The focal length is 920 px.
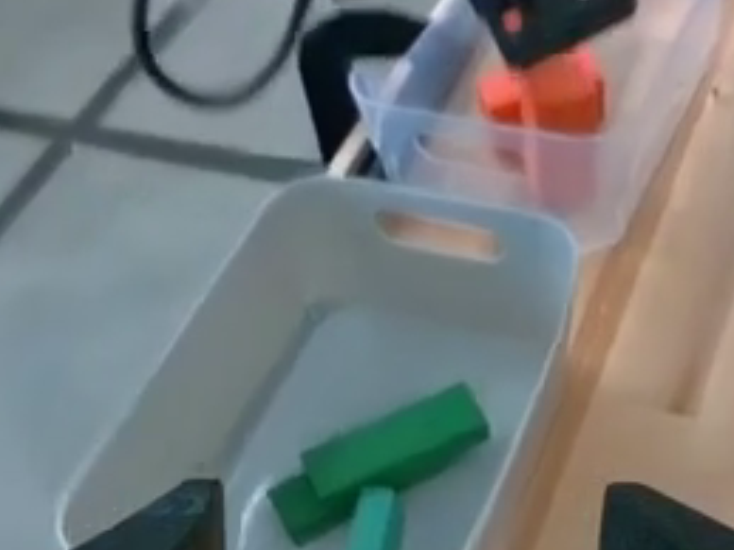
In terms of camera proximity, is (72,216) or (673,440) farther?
(72,216)

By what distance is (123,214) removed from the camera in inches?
80.35

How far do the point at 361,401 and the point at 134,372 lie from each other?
1.37 m

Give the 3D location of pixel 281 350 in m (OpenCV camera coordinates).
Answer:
(-0.040, 0.036, 0.431)

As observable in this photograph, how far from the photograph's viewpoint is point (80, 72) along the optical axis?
8.160 ft

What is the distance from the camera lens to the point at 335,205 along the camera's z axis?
411mm

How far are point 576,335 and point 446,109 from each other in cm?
16.3

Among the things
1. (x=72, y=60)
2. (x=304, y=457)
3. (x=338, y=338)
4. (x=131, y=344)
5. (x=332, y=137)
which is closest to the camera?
(x=304, y=457)

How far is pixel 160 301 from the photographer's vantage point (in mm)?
1832

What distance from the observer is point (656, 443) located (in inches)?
14.93

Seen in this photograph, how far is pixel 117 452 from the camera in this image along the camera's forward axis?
0.34m

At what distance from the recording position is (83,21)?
266.1 centimetres

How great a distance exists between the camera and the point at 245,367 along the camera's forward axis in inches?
15.98

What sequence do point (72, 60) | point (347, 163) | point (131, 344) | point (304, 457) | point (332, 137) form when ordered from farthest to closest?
point (72, 60)
point (131, 344)
point (332, 137)
point (347, 163)
point (304, 457)

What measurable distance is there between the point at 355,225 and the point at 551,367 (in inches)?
4.49

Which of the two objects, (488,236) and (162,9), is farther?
(162,9)

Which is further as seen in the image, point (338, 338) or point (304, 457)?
point (338, 338)

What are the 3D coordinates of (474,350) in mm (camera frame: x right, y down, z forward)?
(49, 35, 424)

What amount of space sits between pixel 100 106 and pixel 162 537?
2402mm

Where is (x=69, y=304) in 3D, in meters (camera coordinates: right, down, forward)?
(-0.614, 0.063, 1.880)

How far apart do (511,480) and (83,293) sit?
1685 mm

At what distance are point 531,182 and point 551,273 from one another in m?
0.07

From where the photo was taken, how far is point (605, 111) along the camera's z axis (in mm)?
462
